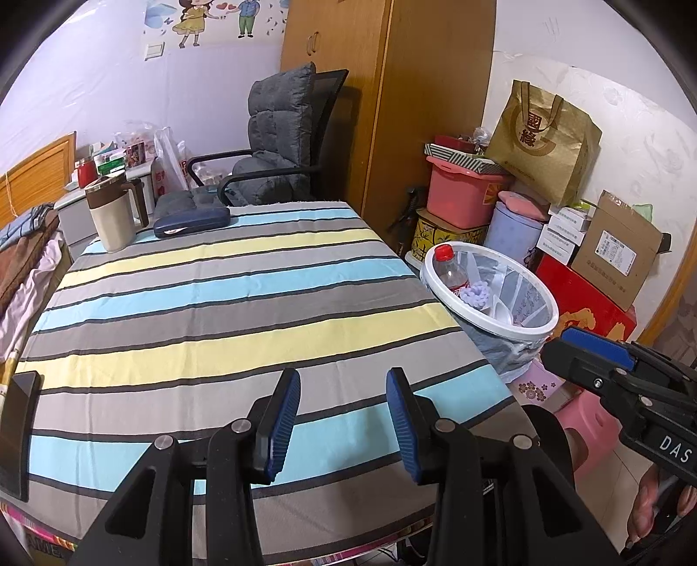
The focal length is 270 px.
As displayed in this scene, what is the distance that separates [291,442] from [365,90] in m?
0.81

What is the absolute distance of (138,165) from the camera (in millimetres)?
640

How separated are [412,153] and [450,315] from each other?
2.196ft

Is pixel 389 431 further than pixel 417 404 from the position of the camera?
Yes

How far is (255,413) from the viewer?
0.09 m

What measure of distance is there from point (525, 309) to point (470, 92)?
0.84 metres

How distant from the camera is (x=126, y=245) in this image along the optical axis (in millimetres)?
353

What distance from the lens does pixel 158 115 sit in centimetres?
74.4

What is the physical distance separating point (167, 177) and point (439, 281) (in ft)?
3.67

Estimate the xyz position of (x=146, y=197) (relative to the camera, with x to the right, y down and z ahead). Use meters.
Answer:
(-0.647, -0.350, 0.642)

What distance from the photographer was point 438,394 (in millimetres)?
216

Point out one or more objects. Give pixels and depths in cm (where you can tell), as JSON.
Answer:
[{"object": "striped table", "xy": [217, 305], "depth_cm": 27.4}, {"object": "red cap", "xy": [444, 252], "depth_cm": 39.2}, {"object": "dark blue case", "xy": [191, 222], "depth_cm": 39.4}, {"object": "wardrobe", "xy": [391, 108], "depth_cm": 60.1}, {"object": "office chair", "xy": [279, 143], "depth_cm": 61.1}, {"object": "white trash bin", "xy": [540, 325]}]

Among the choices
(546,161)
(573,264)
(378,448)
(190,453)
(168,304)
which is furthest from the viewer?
(573,264)

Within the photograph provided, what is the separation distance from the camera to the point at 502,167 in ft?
2.13

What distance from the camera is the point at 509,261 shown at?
1.446 feet

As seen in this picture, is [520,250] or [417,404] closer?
[417,404]

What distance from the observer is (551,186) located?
1.699ft

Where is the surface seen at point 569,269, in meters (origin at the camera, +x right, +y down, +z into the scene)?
(0.659, -0.106, 0.582)
